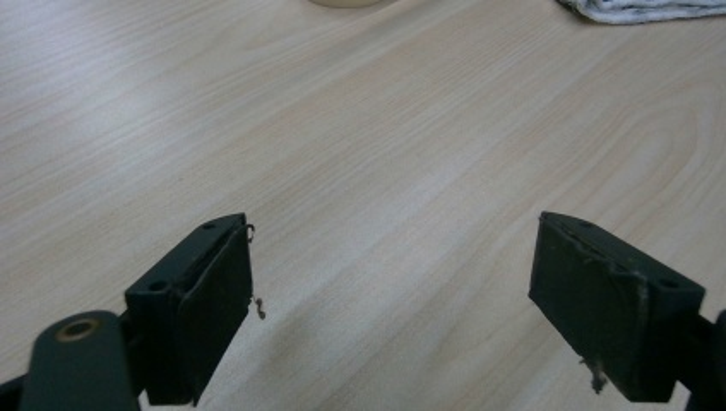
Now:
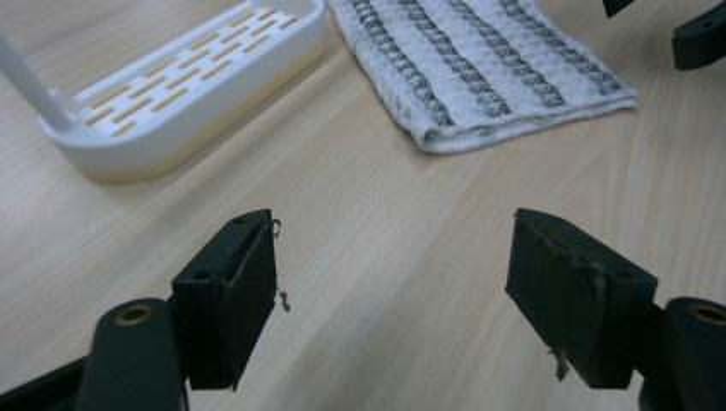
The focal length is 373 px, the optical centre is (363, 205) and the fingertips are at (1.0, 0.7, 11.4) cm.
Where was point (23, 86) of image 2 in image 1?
out of view
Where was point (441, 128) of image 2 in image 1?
[599, 0]
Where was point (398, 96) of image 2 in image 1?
out of view
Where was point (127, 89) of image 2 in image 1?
out of view
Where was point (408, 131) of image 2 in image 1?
[567, 3]
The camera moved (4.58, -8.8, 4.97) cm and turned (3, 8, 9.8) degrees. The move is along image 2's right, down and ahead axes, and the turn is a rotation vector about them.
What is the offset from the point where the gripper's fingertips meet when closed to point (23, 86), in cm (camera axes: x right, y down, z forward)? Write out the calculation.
In image 1: out of view, so can't triangulate
Depth by eye ~ 13.0 cm
Right of the camera ~ -12.0 cm
Down from the camera ~ -4.2 cm
Offset = (right, down, depth) - fingertips = (-12.0, -4.2, 13.0) - (1.0, 0.7, 11.4) = (-13.0, -4.9, 1.6) cm
If I closed now, would that point be between the fingertips? no
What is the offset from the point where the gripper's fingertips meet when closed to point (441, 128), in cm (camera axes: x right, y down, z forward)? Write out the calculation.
In image 1: (599, 0)
Lens distortion: small
With the camera's turn undone = (599, 0) rotated by (-3, -8, -9.8) degrees = (494, 8)
Disparity in y = 8 - 128 = -120 px
Pixels from centre = 8 - 205 = -197 px
Depth = (focal length * move down - pixels from centre * move ahead) / disparity = (373 * (-8.8) - (-197) * 4.97) / (-120) = (-3282.4 - (-979.09)) / (-120) = -2303.31 / (-120) = 19.2 cm
Right of the camera = (x - centre x) * depth / focal length = (441 - 363) * 19.2 / 373 = 4.0 cm
Down from the camera = (y - centre y) * depth / focal length = (128 - 205) * 19.2 / 373 = -4.0 cm
Offset = (right, down, depth) - fingertips = (4.0, -4.0, 19.2) - (1.0, 0.7, 11.4) = (3.0, -4.7, 7.8) cm
If I closed now, would that point be between the fingertips? no
